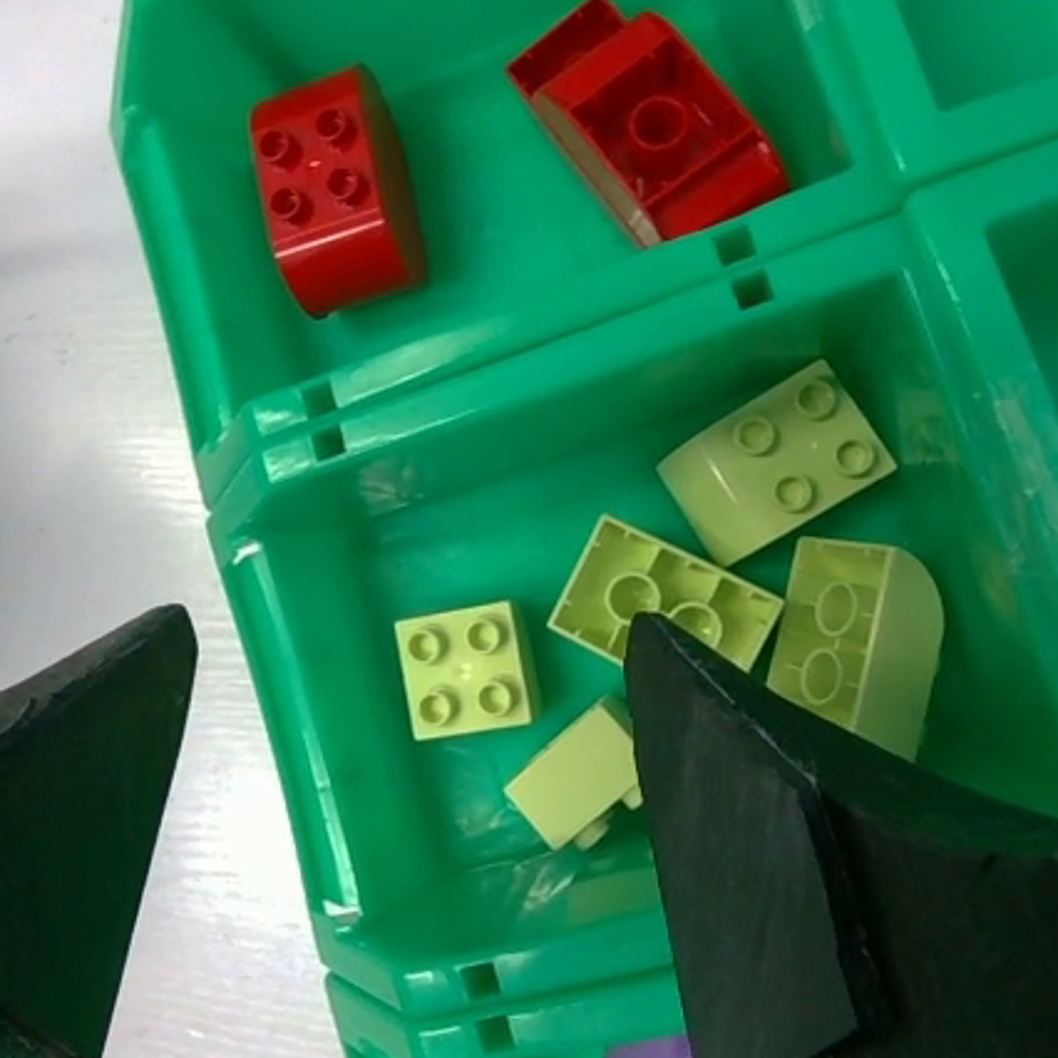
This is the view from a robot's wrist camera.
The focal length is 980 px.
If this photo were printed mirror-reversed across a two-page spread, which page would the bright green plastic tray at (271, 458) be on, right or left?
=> Right
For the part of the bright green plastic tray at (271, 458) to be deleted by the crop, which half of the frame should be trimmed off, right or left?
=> Left
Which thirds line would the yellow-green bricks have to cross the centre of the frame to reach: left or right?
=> Left
